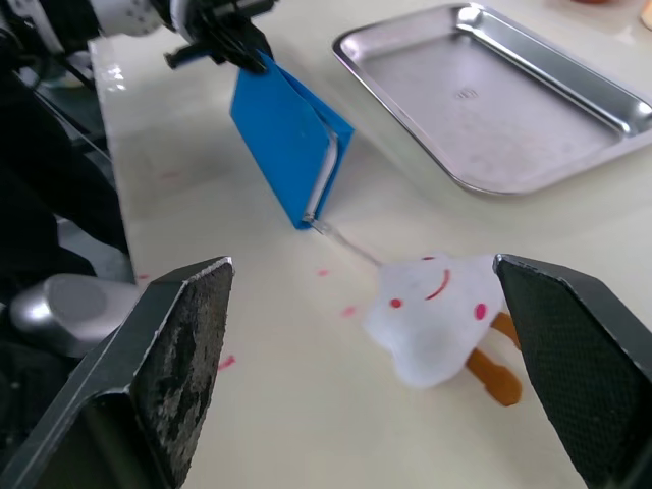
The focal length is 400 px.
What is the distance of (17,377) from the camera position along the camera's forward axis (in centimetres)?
32.3

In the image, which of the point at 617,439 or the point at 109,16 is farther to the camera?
the point at 109,16

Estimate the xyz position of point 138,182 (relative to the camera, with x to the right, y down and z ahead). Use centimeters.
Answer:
(-16.7, -5.2, 35.8)

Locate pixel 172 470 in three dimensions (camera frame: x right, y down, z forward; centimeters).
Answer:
(-2.5, 3.8, 6.5)

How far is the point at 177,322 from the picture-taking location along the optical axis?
2.67 inches

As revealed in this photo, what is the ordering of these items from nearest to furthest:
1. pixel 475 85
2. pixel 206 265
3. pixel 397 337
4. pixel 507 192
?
pixel 206 265
pixel 397 337
pixel 507 192
pixel 475 85

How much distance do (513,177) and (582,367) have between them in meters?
0.282

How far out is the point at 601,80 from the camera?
37.5 cm

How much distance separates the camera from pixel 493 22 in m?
0.478

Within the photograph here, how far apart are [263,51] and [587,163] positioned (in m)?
0.280

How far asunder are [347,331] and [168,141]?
0.270m

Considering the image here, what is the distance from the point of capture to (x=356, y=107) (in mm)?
399

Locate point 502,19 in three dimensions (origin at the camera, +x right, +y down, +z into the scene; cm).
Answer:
(21.4, -26.3, 47.1)

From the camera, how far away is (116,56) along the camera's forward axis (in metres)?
0.519

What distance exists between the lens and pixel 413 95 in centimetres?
40.8

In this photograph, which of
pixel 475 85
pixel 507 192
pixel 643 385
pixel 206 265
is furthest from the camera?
pixel 475 85

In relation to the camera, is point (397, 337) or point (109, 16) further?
point (109, 16)

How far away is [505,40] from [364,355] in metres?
0.420

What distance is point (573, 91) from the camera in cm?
38.9

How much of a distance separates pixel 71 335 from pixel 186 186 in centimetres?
21.6

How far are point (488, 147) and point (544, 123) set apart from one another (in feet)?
0.216

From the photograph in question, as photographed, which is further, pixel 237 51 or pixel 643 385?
pixel 237 51

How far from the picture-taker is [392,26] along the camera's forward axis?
467 mm
